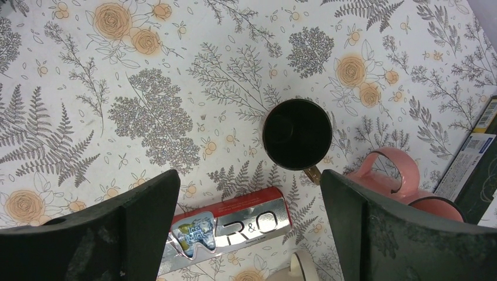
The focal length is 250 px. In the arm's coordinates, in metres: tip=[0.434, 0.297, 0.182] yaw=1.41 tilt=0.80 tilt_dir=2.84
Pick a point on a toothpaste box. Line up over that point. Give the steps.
Toothpaste box: pixel (232, 225)
Where the gripper would land: (232, 147)
Error right in the image ≈ -0.003 m
Error up in the image ≈ -0.085 m
Image right, in the arm's axes = (cos(yaw), sin(yaw)) = (cos(1.41), sin(1.41)) = (0.160, 0.987)
Image up, in the arm's axes = (-sin(yaw), cos(yaw)) = (-0.987, 0.160)
Move = error right × image right + error up × image up = -0.003 × (0.160, 0.987) + (-0.085) × (-0.987, 0.160) = (0.083, -0.017) m
New position = tip + move = (0.434, 0.297) + (0.083, -0.017) = (0.517, 0.280) m
Length of the move = √(0.083² + (-0.017)²) = 0.085 m
Lined up already (within 0.02 m)? 0.085 ≥ 0.02, so no
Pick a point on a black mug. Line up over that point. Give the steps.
Black mug: pixel (297, 132)
Where the gripper would land: (232, 147)
Error right in the image ≈ 0.076 m
Error up in the image ≈ 0.018 m
Image right, in the arm's axes = (cos(yaw), sin(yaw)) = (cos(1.41), sin(1.41)) = (0.160, 0.987)
Image up, in the arm's axes = (-sin(yaw), cos(yaw)) = (-0.987, 0.160)
Move = error right × image right + error up × image up = 0.076 × (0.160, 0.987) + 0.018 × (-0.987, 0.160) = (-0.006, 0.078) m
New position = tip + move = (0.434, 0.297) + (-0.006, 0.078) = (0.428, 0.375) m
Length of the move = √((-0.006)² + 0.078²) = 0.078 m
Lined up already (within 0.02 m)? 0.078 ≥ 0.02, so no
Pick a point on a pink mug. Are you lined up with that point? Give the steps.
Pink mug: pixel (402, 191)
Where the gripper would land: (232, 147)
Error right in the image ≈ 0.149 m
Error up in the image ≈ -0.035 m
Image right, in the arm's axes = (cos(yaw), sin(yaw)) = (cos(1.41), sin(1.41)) = (0.160, 0.987)
Image up, in the arm's axes = (-sin(yaw), cos(yaw)) = (-0.987, 0.160)
Move = error right × image right + error up × image up = 0.149 × (0.160, 0.987) + (-0.035) × (-0.987, 0.160) = (0.058, 0.141) m
New position = tip + move = (0.434, 0.297) + (0.058, 0.141) = (0.492, 0.438) m
Length of the move = √(0.058² + 0.141²) = 0.152 m
Lined up (within 0.02 m)? 0.152 ≥ 0.02, so no
